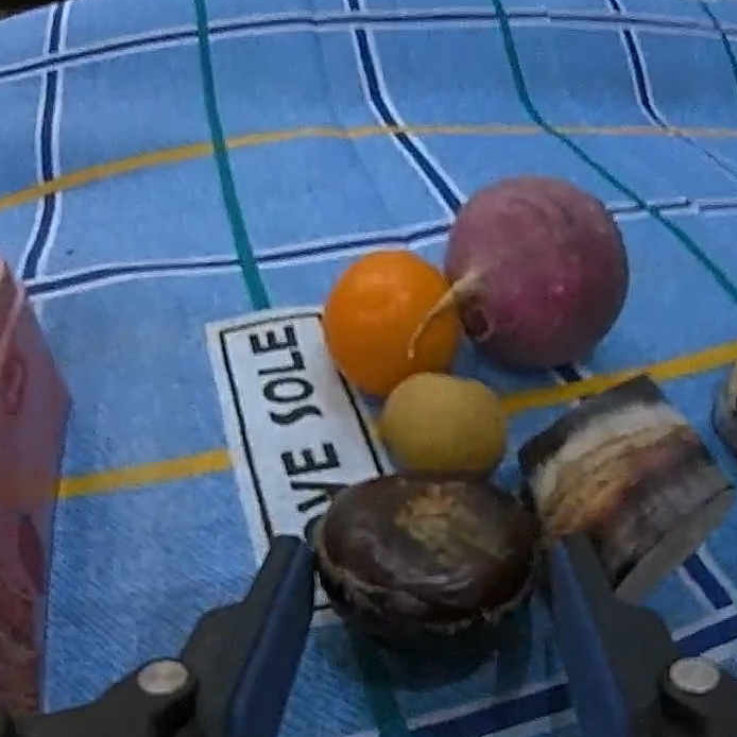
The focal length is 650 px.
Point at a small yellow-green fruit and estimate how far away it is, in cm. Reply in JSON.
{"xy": [441, 423], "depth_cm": 14.2}
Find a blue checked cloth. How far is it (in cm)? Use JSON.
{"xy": [175, 154], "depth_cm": 24.7}
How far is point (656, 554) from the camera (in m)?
0.117
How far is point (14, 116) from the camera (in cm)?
23.6
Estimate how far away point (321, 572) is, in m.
0.113
